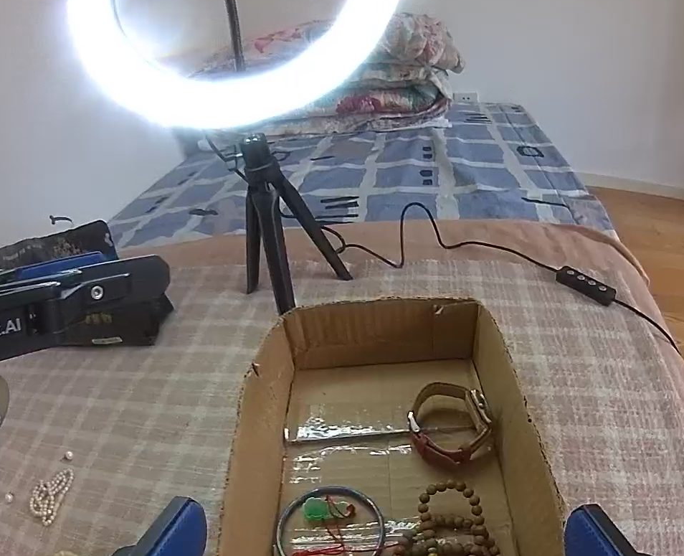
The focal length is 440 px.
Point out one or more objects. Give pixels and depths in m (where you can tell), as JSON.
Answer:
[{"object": "brown leather watch", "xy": [454, 428], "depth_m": 0.298}, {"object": "black tripod", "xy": [264, 220], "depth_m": 0.398}, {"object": "pearl necklace", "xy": [52, 496]}, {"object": "open cardboard box", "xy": [529, 443], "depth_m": 0.227}, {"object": "green pendant", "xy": [323, 509], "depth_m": 0.258}]

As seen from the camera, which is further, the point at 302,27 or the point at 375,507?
the point at 302,27

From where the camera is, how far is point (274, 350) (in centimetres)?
33.6

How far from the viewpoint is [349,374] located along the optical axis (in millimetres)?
363

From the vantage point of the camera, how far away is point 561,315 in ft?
1.303

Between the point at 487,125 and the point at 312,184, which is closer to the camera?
the point at 312,184

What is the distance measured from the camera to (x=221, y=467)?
30.6 cm

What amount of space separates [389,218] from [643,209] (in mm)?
1245

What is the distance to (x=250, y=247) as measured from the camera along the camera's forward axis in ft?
1.550

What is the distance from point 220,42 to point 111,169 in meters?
0.750

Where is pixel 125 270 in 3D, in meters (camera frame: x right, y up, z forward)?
(-0.088, 0.007, 0.165)

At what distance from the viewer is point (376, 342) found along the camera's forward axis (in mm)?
361

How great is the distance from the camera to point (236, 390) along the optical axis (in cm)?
37.6

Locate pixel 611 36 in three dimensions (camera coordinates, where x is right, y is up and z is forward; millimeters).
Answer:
(908, 937, 1202)

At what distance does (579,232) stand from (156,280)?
0.551 m

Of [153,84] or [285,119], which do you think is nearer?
[153,84]

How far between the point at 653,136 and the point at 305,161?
4.453ft

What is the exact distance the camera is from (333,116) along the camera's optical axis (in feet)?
3.727
